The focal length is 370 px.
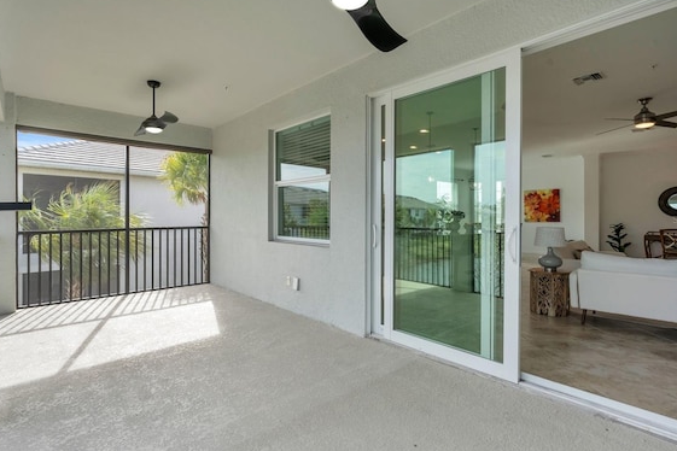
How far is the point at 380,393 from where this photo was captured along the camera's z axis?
2.27 m

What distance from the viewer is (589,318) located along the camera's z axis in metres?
3.98

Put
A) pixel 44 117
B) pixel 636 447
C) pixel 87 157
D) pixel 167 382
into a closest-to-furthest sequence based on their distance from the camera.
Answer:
1. pixel 636 447
2. pixel 167 382
3. pixel 44 117
4. pixel 87 157

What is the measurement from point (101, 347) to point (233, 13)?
282cm

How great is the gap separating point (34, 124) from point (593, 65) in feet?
19.4

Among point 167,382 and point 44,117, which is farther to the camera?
point 44,117

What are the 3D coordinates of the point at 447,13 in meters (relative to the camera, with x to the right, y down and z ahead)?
(0.76, -1.49, 2.57)

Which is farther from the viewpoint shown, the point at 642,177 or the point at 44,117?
the point at 642,177

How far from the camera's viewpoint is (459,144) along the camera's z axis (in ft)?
8.78

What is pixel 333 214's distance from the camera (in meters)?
3.59

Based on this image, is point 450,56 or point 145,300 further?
point 145,300

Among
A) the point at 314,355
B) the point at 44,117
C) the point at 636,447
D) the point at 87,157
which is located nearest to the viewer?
the point at 636,447

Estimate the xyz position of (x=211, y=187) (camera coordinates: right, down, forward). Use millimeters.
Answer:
(-1979, -594, 5641)

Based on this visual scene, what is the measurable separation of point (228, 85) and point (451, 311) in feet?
10.2

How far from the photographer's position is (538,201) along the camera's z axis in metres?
8.99

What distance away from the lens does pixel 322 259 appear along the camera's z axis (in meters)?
3.75

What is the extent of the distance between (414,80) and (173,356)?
9.42 ft

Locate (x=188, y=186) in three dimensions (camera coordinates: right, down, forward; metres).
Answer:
(-2.96, -0.78, 7.13)

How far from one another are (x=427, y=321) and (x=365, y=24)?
7.16ft

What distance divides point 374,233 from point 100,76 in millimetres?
3065

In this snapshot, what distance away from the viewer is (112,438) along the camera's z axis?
180cm

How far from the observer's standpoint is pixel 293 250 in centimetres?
410

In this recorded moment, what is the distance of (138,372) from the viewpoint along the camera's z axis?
255cm
